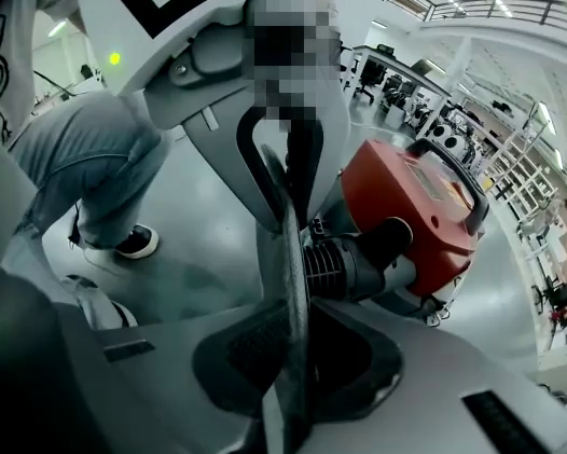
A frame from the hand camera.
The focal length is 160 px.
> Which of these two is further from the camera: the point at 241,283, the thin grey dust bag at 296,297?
The point at 241,283
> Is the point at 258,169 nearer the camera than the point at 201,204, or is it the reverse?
The point at 258,169
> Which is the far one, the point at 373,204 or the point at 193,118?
The point at 373,204
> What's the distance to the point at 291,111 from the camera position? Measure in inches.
3.3 in
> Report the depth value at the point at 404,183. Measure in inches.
4.7 in
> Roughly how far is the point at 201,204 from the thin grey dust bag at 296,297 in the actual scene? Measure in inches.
23.6 in
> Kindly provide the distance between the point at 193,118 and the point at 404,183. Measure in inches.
6.6 in
